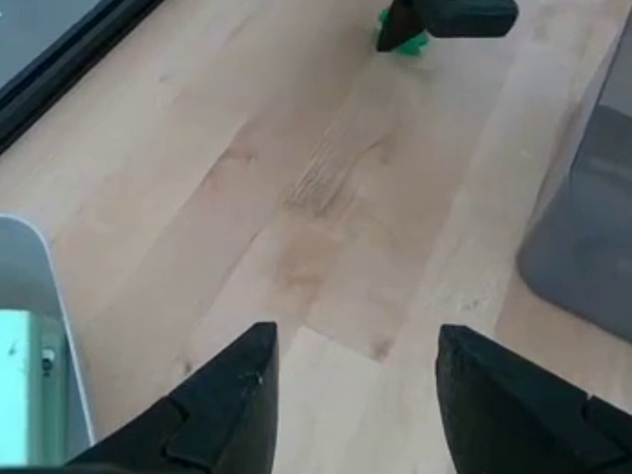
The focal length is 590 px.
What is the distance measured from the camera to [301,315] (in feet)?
1.023

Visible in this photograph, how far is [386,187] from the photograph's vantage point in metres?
0.365

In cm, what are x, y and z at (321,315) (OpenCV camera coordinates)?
(0.3, 4.2, 31.3)

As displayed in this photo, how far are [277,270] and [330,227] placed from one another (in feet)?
0.141

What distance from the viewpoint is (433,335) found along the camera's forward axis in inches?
12.38

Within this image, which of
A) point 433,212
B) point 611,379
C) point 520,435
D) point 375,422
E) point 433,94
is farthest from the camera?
point 433,94

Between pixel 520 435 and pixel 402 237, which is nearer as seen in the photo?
pixel 520 435

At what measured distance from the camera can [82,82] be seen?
38.1cm

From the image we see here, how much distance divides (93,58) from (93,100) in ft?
0.113

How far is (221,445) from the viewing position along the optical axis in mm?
63

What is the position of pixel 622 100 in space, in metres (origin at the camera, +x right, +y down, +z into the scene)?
(0.215, -0.096, 0.416)

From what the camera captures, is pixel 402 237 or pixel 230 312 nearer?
pixel 230 312

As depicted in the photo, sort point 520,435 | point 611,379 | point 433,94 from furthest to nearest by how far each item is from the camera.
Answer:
point 433,94 → point 611,379 → point 520,435

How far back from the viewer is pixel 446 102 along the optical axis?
411 millimetres

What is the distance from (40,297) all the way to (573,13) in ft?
1.485

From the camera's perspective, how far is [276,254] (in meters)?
0.330

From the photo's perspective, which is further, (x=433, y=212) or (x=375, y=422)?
(x=433, y=212)

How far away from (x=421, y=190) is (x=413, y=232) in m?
0.032

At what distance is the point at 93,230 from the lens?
324 millimetres

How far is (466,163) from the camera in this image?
0.383 metres

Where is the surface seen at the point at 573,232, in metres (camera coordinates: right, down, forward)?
(0.124, -0.002, 0.286)

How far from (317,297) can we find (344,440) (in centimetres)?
7.6

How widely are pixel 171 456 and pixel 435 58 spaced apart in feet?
1.371
